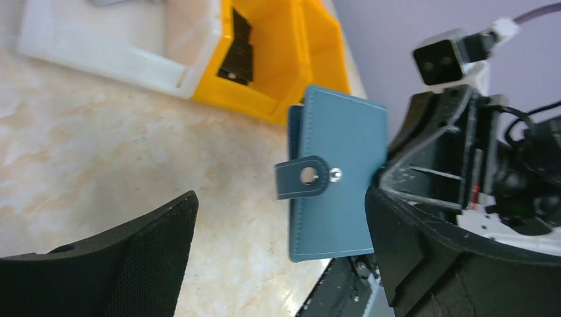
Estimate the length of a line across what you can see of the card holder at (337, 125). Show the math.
Physical size ≈ 10.4 cm
Opposite edges: (317, 258), (340, 93)
Apparent size = √((340 - 317)² + (258 - 93)²) = 167 px
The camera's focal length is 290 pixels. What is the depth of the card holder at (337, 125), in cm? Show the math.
Depth = focal length × physical size / apparent size = 290 × 10.4 / 167 = 18.1 cm
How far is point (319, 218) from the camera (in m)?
0.175
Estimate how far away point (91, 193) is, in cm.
21.3
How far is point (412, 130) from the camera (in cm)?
24.0
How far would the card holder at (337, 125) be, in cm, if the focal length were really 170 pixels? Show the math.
Depth = focal length × physical size / apparent size = 170 × 10.4 / 167 = 10.6 cm
